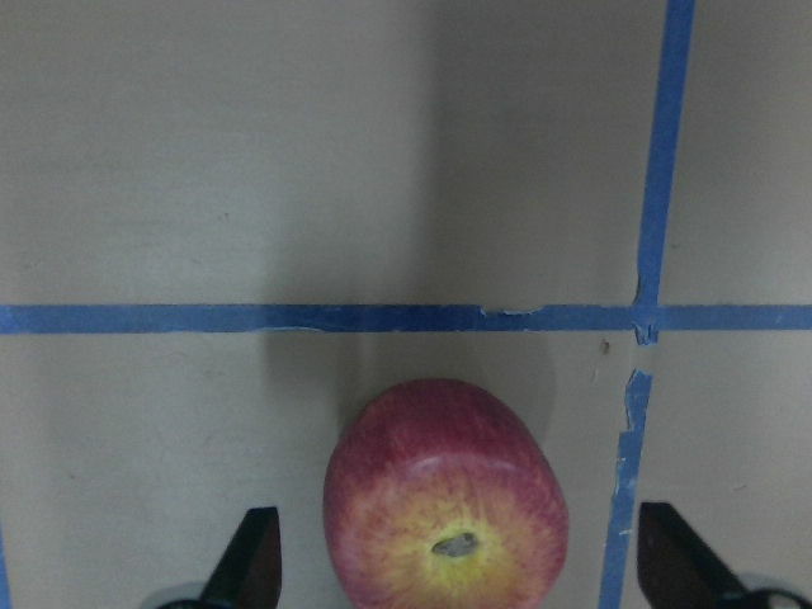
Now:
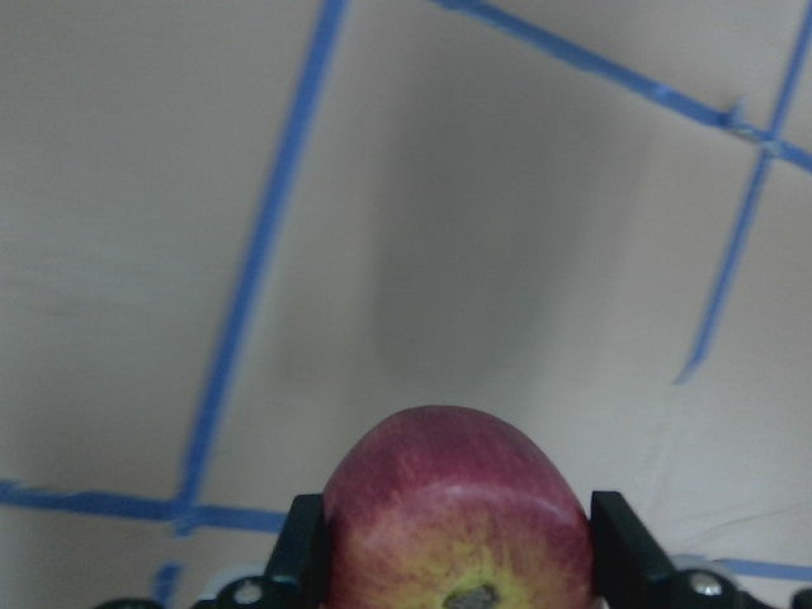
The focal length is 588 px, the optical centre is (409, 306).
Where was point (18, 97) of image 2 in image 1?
out of view
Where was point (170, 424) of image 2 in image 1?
[610, 225]
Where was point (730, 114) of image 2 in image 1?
out of view
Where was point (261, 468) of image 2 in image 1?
[713, 264]
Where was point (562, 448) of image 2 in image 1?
out of view
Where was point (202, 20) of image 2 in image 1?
out of view
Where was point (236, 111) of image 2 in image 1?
out of view
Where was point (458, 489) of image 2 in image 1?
moved
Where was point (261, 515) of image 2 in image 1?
[717, 319]
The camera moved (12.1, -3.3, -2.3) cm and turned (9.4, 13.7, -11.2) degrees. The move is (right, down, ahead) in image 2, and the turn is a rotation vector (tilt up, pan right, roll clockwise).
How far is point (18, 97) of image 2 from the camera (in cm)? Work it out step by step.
In image 1: out of view, so can't triangulate
Depth by eye ≈ 21.5 cm
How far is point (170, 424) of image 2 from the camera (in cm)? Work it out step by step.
In image 1: (610, 225)
Lens distortion: small
With the camera's turn undone = (610, 225) rotated by (-9.4, -13.7, 11.2) degrees = (464, 348)
Shift in x = 464 - 170 = 294 px
Pixels from centre = 464 - 409 = 55 px
Depth = (focal length * move right - pixels from centre * move ahead) / shift = (588 * 12.1 - 55 * (-2.3)) / 294 = (7114.8 - (-126.5)) / 294 = 7241.3 / 294 = 24.6 cm
